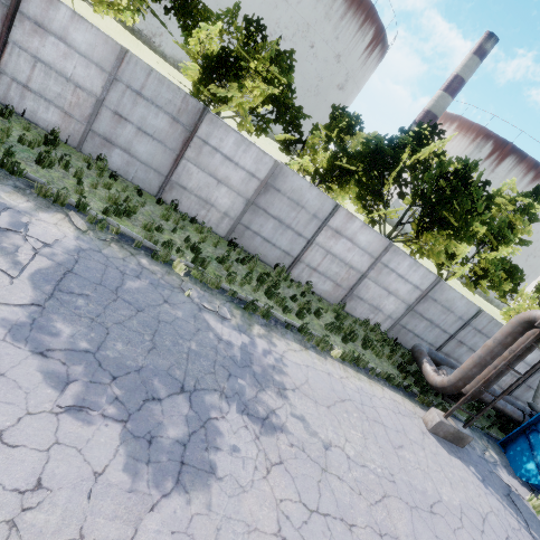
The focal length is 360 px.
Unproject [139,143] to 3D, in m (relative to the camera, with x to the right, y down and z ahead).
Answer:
(-4.47, -4.36, 12.89)

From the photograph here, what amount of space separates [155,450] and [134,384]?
1218 mm

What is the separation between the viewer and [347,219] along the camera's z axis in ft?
46.5

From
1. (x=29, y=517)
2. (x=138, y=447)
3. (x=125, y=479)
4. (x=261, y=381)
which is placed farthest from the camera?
(x=261, y=381)

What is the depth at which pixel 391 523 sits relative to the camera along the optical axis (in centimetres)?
717

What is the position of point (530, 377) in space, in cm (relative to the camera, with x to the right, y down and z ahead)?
(1401, 577, 1802)

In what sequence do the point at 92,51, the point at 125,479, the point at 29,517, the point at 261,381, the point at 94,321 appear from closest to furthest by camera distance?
1. the point at 29,517
2. the point at 125,479
3. the point at 94,321
4. the point at 261,381
5. the point at 92,51

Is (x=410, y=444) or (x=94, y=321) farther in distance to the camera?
(x=410, y=444)

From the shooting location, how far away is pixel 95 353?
650cm

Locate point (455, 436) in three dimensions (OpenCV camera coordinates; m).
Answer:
(6.32, 5.67, 11.57)

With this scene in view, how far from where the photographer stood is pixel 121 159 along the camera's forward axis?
13107 millimetres

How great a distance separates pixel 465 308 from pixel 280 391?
11.6m

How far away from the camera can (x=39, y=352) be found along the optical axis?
5.92 metres

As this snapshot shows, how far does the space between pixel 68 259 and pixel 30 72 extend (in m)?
7.76

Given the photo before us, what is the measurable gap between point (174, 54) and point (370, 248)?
6759 centimetres

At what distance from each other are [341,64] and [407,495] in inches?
3154

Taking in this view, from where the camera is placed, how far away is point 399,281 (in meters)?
15.4

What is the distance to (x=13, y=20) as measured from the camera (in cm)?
1137

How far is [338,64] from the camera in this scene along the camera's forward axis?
71.5 meters

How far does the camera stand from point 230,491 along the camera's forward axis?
5.78 m

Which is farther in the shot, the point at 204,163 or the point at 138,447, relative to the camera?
the point at 204,163

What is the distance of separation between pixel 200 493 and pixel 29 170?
9.28 metres

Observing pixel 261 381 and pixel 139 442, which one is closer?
pixel 139 442
